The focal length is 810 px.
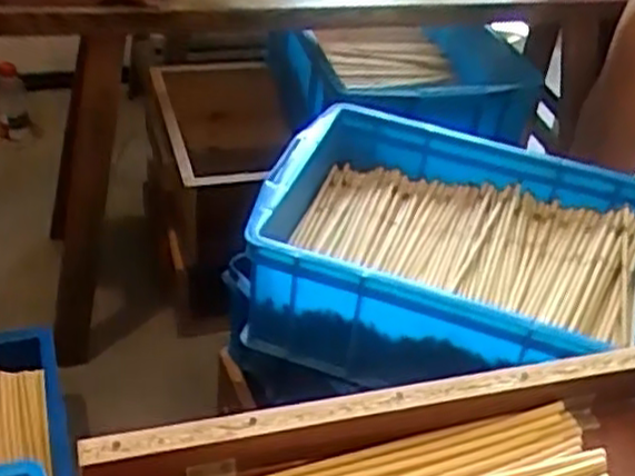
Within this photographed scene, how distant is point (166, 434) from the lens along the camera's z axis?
0.462 m

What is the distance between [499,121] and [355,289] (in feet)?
1.433

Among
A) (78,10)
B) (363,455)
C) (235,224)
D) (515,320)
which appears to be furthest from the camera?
(235,224)

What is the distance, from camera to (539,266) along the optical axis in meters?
0.872

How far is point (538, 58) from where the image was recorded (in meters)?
1.324

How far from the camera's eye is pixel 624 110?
1.116 m

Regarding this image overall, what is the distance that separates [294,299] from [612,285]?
333 mm

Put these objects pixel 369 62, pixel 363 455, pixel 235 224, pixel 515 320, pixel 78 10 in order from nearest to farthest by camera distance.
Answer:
pixel 363 455 → pixel 515 320 → pixel 78 10 → pixel 235 224 → pixel 369 62

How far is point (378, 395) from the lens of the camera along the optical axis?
0.495 m

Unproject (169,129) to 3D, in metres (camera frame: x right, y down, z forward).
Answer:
(-0.207, -0.151, 1.134)

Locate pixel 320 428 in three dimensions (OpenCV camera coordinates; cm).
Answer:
(0.2, 11.5, 49.0)

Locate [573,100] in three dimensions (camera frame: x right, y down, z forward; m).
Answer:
(0.408, -0.219, 1.296)

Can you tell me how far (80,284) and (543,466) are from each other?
1.008 metres

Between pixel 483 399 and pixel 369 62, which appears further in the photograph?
pixel 369 62

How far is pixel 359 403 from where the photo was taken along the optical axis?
0.493 metres

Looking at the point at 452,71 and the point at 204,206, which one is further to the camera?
the point at 452,71

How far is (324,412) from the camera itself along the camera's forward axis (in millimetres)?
486

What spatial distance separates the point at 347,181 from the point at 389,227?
99 millimetres

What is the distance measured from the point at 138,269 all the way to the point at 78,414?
0.240 meters

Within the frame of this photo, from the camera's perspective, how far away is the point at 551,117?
1.476 meters

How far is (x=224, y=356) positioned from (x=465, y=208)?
14.76 inches

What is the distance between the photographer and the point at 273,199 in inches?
32.24

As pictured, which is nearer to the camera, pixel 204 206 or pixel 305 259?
pixel 305 259
